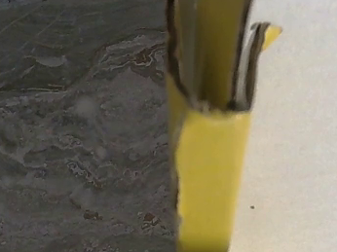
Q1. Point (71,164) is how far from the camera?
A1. Approximately 9.7 inches.

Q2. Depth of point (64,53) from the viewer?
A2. 12.9 inches, roughly.

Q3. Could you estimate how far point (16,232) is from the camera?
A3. About 8.6 inches from the camera.

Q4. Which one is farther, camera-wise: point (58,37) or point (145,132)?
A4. Point (58,37), I'd say.

